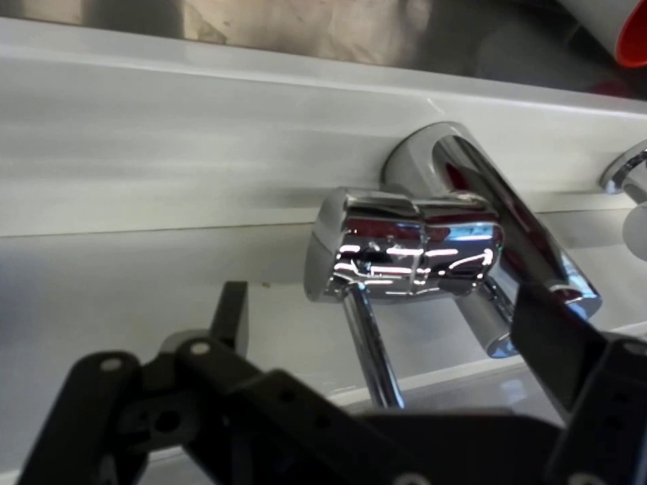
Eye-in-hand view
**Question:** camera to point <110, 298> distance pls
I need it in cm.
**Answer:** 20.3 cm

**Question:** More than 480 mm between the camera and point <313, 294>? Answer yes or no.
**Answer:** No

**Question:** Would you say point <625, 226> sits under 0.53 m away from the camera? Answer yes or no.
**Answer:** Yes

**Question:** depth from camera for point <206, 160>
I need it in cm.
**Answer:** 21.5 cm

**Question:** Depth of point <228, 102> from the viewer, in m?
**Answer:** 0.196 m

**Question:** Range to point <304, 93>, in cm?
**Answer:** 20.9 cm

